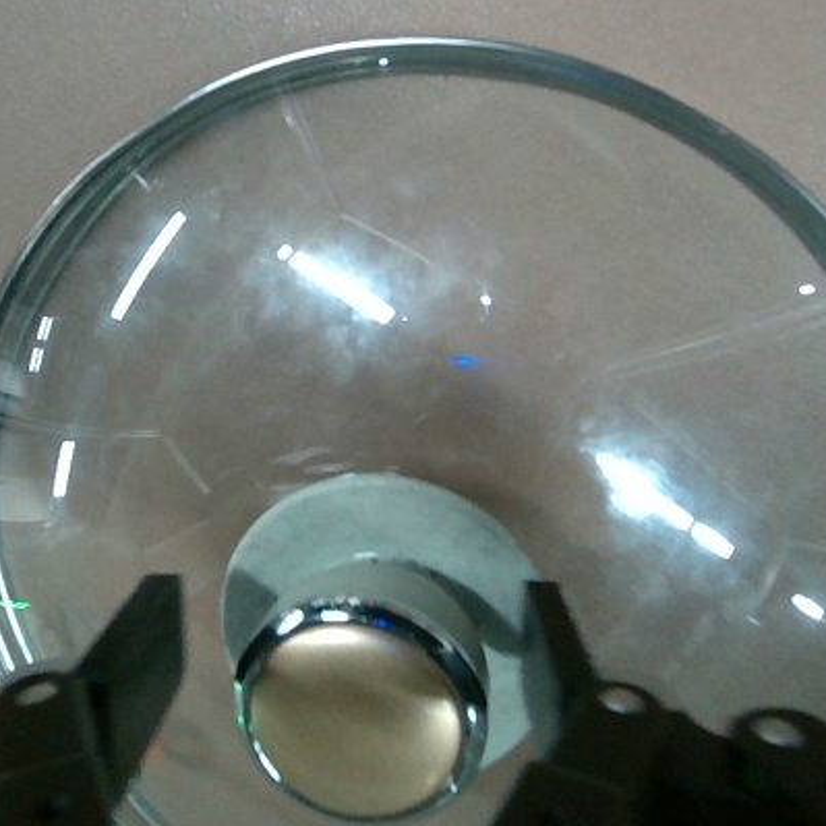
The left/right gap between the gripper fingers and the copper knob at <363, 702> measures 0.4 cm to the right.
The axial distance from the jaws to the lid at <458, 309> is 2.7 cm.
In this camera frame, the fingers aim at the lid at <458, 309> once they move up.
The side of the gripper that the lid at <458, 309> is on is the right.
